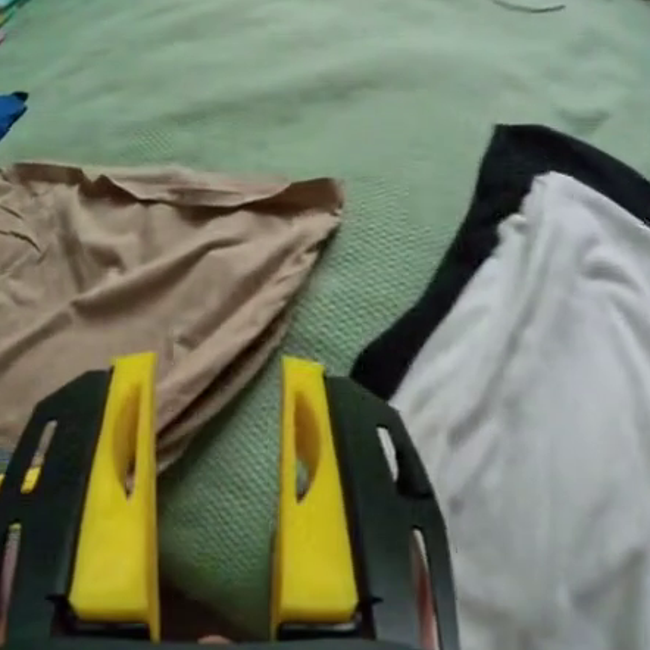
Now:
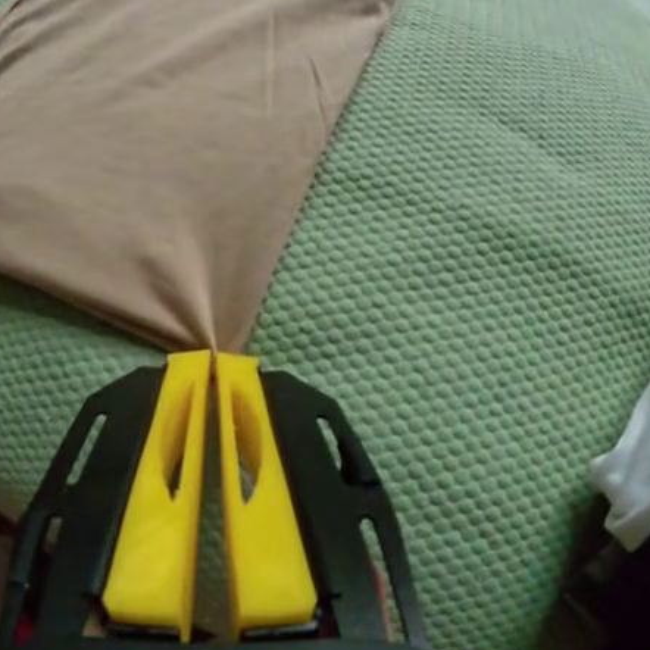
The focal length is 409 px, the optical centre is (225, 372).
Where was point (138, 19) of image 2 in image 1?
[81, 210]
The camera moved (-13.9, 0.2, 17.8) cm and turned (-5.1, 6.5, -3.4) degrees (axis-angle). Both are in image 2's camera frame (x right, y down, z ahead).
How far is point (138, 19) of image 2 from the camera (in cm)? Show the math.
Same point in image 1: (81, 210)
Lens distortion: too large to triangulate
Depth ≈ 20.6 cm
